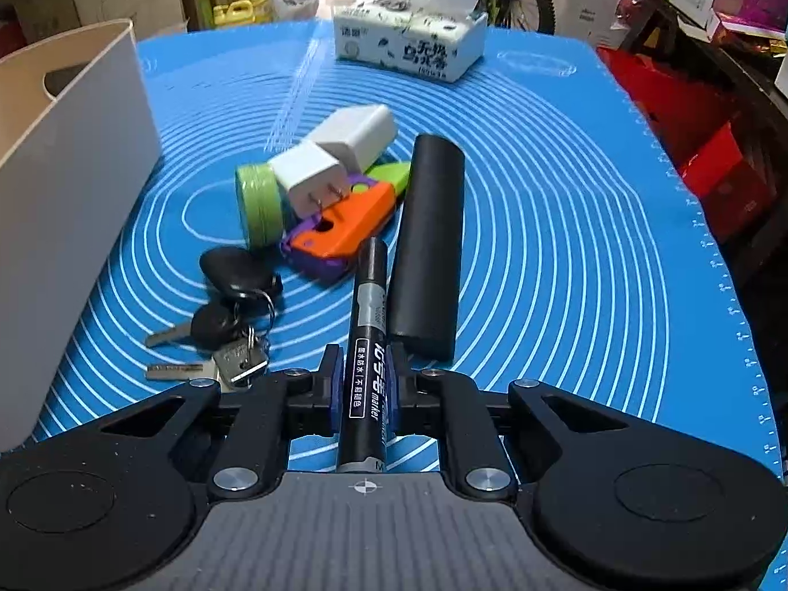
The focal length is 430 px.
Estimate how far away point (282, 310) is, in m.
0.224
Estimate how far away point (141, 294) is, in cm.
23.3
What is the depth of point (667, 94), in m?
0.714
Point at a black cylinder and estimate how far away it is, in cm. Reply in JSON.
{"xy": [428, 253], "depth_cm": 21.1}
